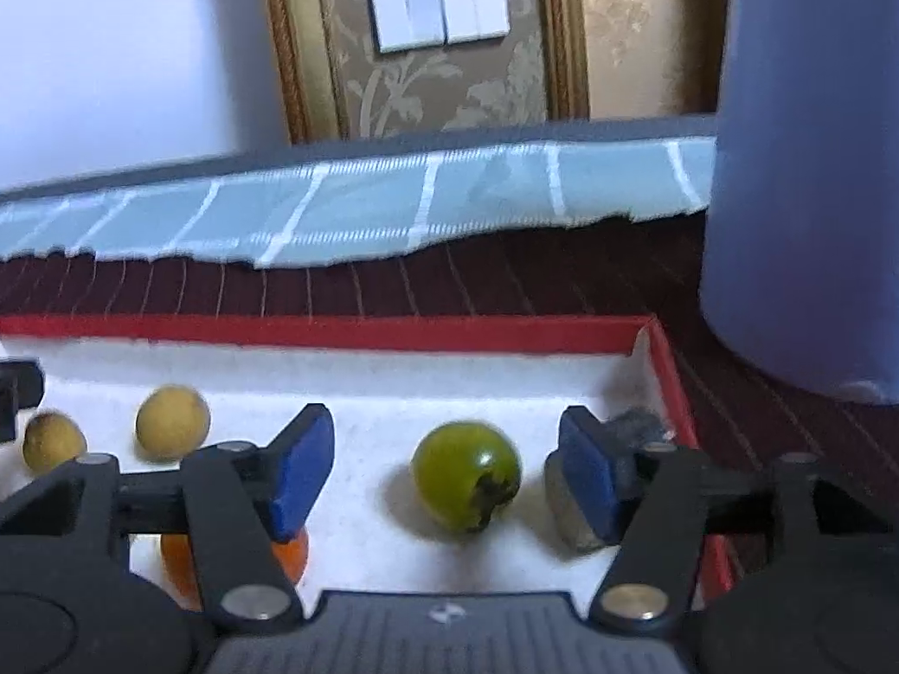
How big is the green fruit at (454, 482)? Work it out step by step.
True size ≈ 3.1 cm
Edge pixels: (429, 509), (501, 434)
Size in pixels = √((501 − 429)² + (509 − 434)²) = 104 px
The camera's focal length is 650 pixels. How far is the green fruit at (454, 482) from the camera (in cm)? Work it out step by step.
Depth = focal length × true size ÷ size in pixels = 650 × 3.1 ÷ 104 = 19.4 cm
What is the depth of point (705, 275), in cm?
28.3
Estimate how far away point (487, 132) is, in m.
0.544
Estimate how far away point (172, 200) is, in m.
0.499
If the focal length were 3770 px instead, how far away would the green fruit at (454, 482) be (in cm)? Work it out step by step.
Depth = focal length × true size ÷ size in pixels = 3770 × 3.1 ÷ 104 = 112.4 cm
